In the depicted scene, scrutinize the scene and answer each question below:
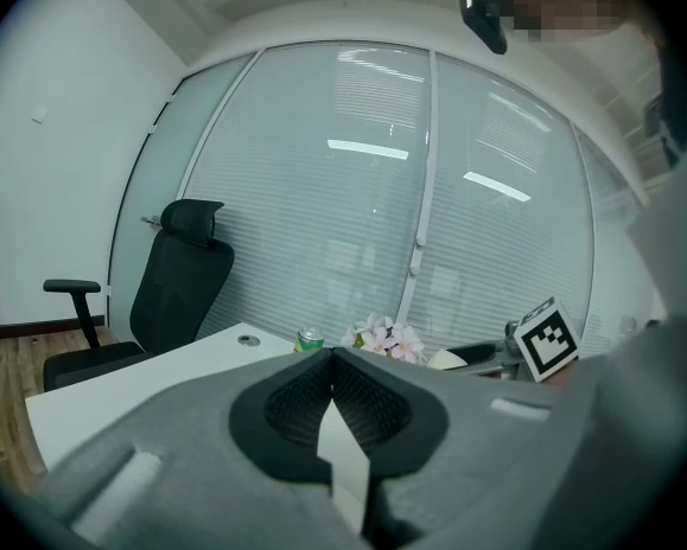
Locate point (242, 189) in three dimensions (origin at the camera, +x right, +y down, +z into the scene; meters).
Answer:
(-0.423, -0.361, 0.638)

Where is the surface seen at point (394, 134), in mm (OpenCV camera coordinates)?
(211, -555, 583)

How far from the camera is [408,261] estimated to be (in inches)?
23.33

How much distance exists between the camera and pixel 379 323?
0.397 metres

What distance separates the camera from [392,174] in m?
0.591

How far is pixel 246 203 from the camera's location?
2.093 ft

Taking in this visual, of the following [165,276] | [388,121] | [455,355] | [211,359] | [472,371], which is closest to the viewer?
[472,371]

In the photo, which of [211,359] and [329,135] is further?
[329,135]

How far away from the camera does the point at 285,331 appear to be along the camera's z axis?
0.633 metres

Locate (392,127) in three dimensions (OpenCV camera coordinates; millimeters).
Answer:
(206, -593, 582)

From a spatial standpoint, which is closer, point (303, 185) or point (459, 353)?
point (459, 353)

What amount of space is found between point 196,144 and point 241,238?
2.240ft

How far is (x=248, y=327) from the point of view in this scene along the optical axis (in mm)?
556

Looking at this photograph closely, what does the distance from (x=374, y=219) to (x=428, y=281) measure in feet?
0.934

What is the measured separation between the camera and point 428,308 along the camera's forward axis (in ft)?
1.934

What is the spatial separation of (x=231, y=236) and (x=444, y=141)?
3.134 ft

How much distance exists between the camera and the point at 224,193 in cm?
64.4

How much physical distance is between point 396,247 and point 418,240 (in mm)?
76

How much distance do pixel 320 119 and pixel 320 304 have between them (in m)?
0.769

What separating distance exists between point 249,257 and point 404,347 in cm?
61.1

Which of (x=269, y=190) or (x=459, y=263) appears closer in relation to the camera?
(x=459, y=263)

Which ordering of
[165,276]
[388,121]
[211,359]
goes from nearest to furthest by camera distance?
[211,359]
[165,276]
[388,121]

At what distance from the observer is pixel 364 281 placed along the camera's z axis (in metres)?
0.611
